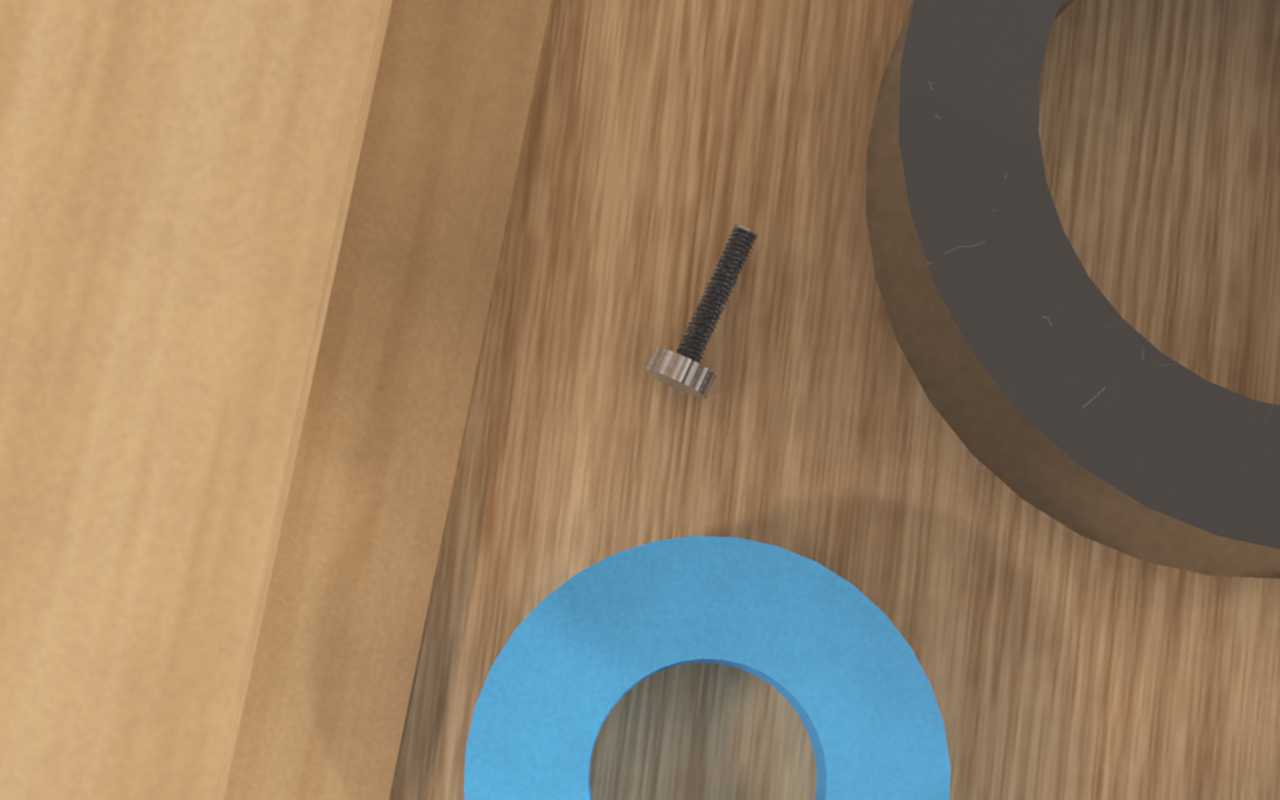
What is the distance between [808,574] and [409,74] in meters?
0.092

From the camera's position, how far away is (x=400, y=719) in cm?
37.4

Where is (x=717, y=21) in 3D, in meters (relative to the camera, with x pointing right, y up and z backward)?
(0.011, 0.055, -0.392)

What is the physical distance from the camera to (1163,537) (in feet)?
1.160

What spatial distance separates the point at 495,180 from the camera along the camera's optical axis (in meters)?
0.384

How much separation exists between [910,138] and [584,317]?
66 mm

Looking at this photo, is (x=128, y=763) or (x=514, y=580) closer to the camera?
(x=128, y=763)

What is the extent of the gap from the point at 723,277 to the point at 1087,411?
0.214 feet

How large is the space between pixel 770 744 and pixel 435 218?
0.088 m

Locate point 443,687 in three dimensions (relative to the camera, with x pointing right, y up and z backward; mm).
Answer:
(-28, -41, -380)

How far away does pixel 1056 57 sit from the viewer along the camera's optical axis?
392 mm

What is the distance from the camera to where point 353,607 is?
0.376 meters

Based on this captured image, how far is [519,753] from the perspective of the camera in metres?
0.360

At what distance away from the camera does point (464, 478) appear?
38.3 cm

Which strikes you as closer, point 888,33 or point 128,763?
point 128,763

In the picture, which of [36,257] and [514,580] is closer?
[36,257]

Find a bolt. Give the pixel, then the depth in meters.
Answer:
(703, 322), 0.380 meters

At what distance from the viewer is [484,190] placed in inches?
15.09
